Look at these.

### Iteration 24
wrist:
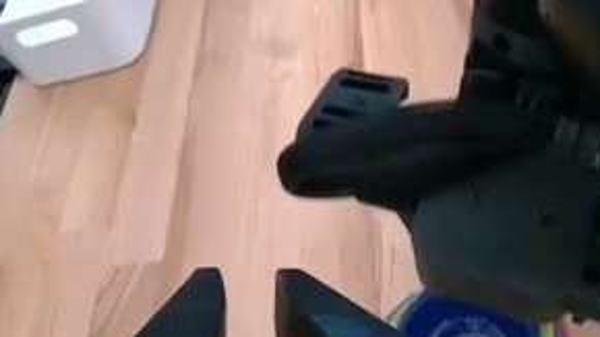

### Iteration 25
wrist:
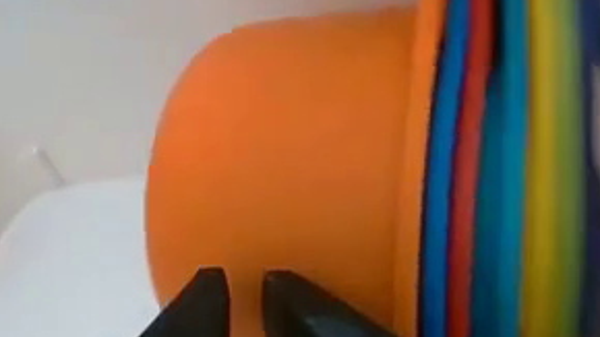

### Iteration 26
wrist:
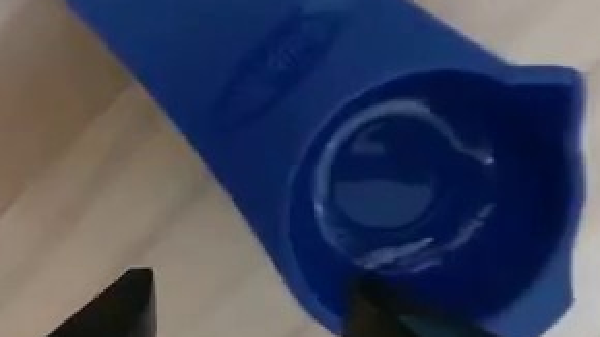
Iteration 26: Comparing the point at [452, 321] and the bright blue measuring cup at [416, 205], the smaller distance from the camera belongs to the point at [452, 321].
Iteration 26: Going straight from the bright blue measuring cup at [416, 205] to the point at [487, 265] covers 0.015 m.
